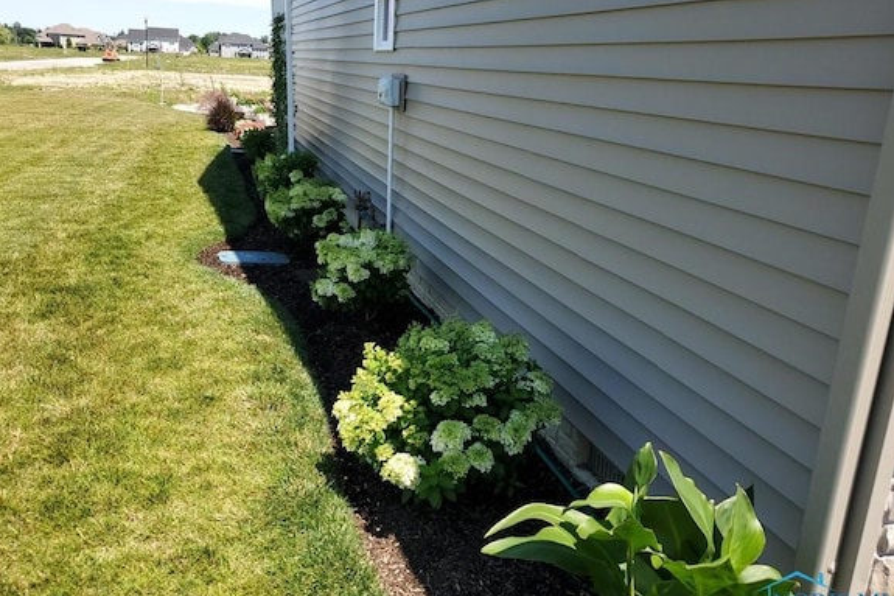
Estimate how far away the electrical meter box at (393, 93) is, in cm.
541.0
